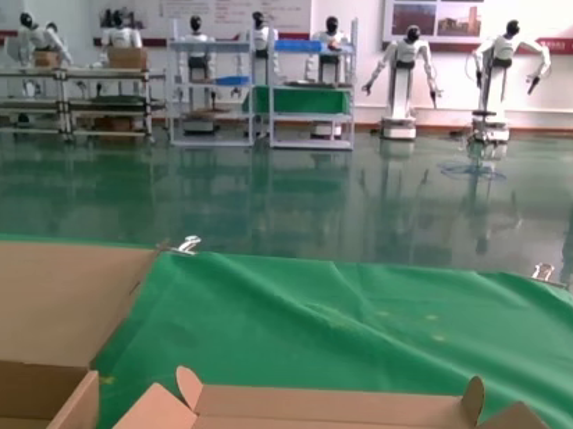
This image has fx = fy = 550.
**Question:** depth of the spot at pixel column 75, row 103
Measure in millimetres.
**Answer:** Approximately 5627 mm.

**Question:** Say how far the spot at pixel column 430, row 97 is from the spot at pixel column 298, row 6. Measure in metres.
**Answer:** Approximately 1.705 m.

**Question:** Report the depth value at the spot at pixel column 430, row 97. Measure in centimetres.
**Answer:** Approximately 587.0 cm.

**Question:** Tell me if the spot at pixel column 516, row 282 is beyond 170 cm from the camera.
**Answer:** No.

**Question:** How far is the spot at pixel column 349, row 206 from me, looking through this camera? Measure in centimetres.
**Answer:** Approximately 357.7 cm.

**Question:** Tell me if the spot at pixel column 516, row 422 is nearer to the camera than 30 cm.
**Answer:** No.

